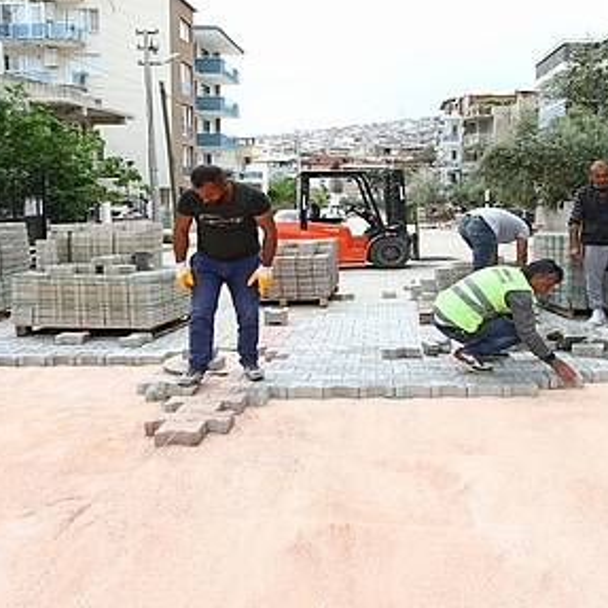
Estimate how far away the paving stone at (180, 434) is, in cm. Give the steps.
Edge pixels: (153, 433), (207, 432)
Real size: about 31.0 cm
Size in the image = sqrt((207 - 153)^2 + (433 - 432)^2) = 54 px
Focal length: about 650 px
Distance from the camera = focal length * real size / size in the image = 650 * 31.0 / 54 = 373.1 cm
